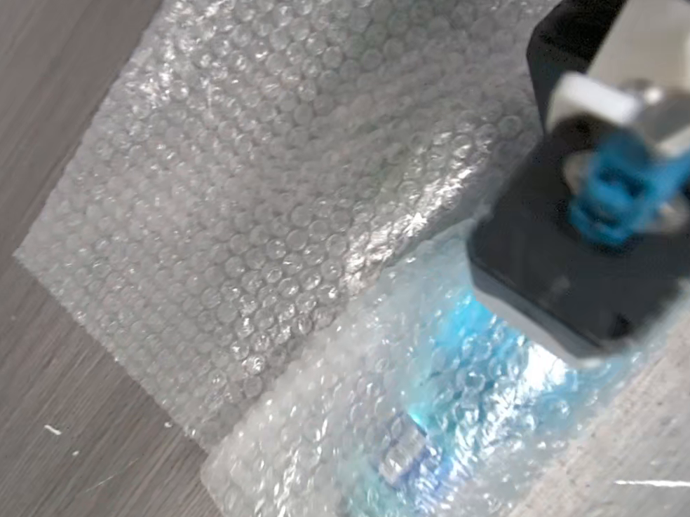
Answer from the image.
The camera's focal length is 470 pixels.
**Question:** Which is nearer in depth, the spot at (500, 211) or the spot at (74, 101)?
**Answer:** The spot at (500, 211).

**Question:** Please report the distance between the lens and the spot at (458, 86).
**Answer:** 236 mm.

**Question:** Along the viewing direction, how far away is the spot at (133, 47)?
**Answer:** 239 mm.

**Question:** Work out how far the spot at (24, 470) is from the camera's viewpoint.
**Answer:** 214 mm.

**Question:** What's the depth of the spot at (165, 226) in this frame?
**Answer:** 228 mm.

**Question:** i need the depth for the spot at (639, 391)
**Answer:** 224 mm.

